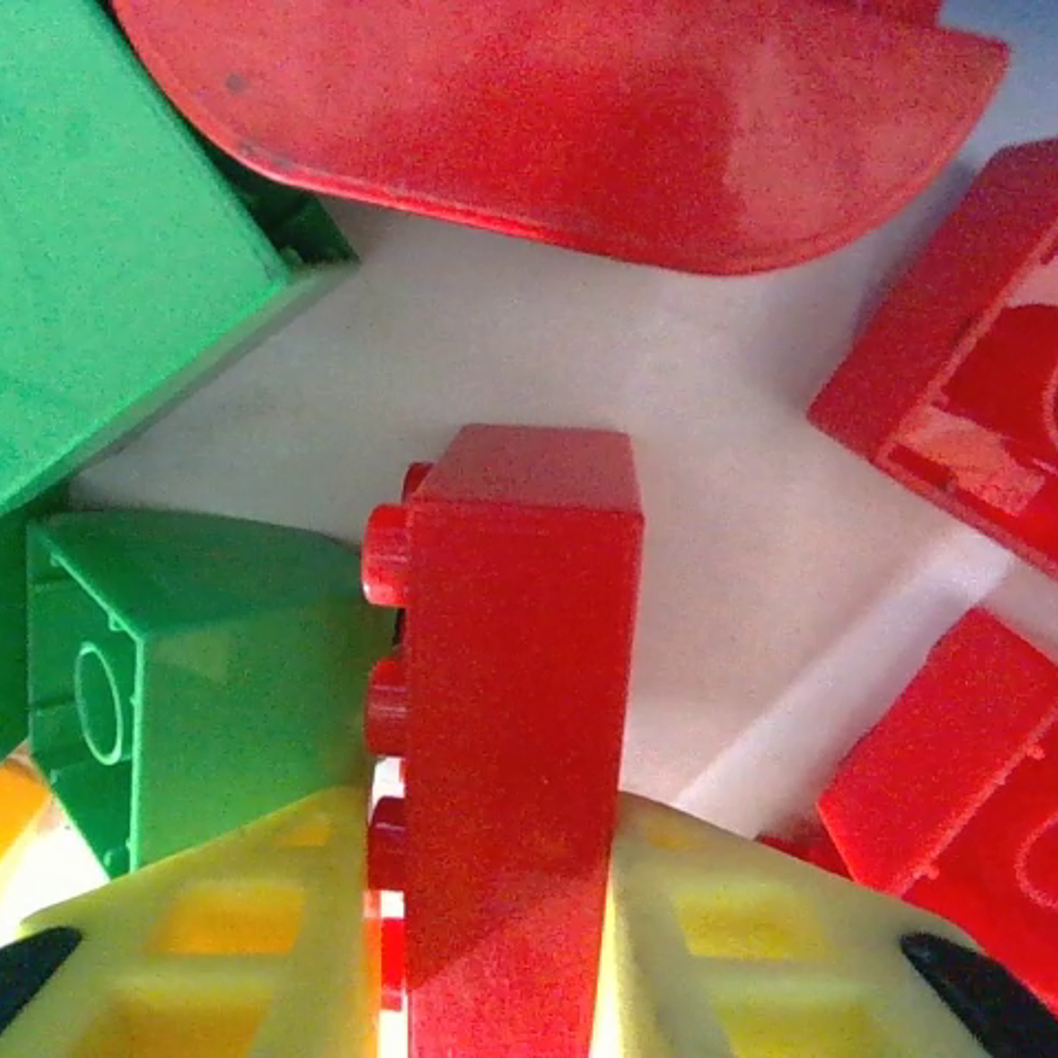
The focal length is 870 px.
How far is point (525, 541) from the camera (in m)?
0.07
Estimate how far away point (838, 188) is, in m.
0.06
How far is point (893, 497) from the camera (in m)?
0.10
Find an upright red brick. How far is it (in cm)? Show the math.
Location: (505, 662)
Endpoints: (369, 741), (622, 741)
Size in the image = 622 - 369 = 253 px
Real size ≈ 2.2 cm
Distance from the camera = focal length × real size / size in the image = 870 × 2.2 / 253 = 7.6 cm
